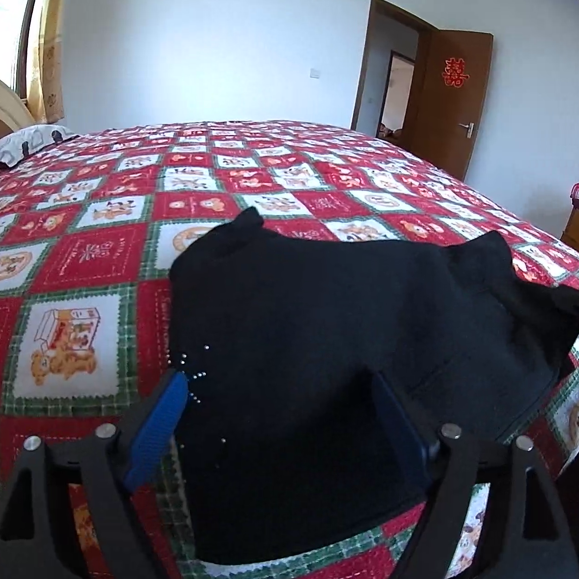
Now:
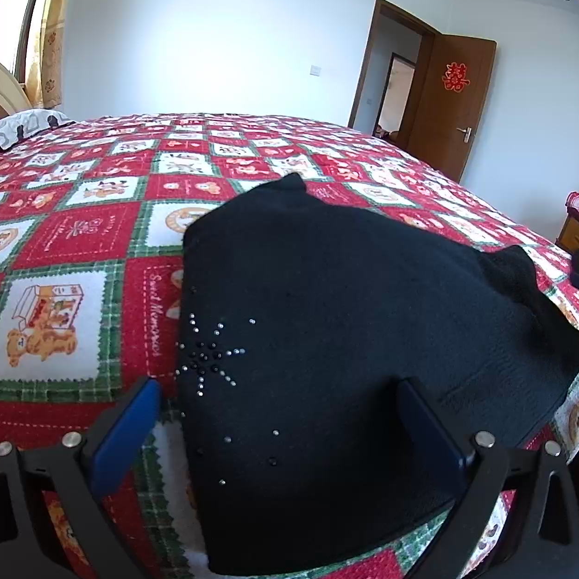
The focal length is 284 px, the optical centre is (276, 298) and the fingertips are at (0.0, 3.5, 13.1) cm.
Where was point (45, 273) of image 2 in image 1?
[62, 297]
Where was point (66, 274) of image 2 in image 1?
[83, 298]
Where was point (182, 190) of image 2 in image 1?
[188, 208]
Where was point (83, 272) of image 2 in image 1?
[98, 296]
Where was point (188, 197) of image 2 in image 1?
[193, 216]
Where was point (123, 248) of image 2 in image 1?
[135, 271]
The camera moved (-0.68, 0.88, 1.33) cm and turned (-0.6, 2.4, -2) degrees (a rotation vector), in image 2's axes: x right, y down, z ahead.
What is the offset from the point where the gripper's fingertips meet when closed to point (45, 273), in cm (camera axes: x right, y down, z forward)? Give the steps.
In image 1: (62, 297)
Lens distortion: too large to triangulate
Estimated depth ≈ 14.1 cm
Right of the camera ≈ -15.3 cm
Down from the camera ≈ -1.6 cm
Offset = (right, down, depth) − fingertips = (-15.3, -1.6, 14.1) − (0.0, 3.5, 13.1) = (-15.3, -5.1, 1.0) cm
Is that point where the fingertips would close? no
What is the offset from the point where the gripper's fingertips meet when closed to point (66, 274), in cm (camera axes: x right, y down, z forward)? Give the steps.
In image 1: (83, 298)
Lens distortion: too large to triangulate
Estimated depth ≈ 14.4 cm
Right of the camera ≈ -13.3 cm
Down from the camera ≈ -1.5 cm
Offset = (right, down, depth) − fingertips = (-13.3, -1.5, 14.4) − (0.0, 3.5, 13.1) = (-13.3, -5.0, 1.3) cm
Is that point where the fingertips would close? no
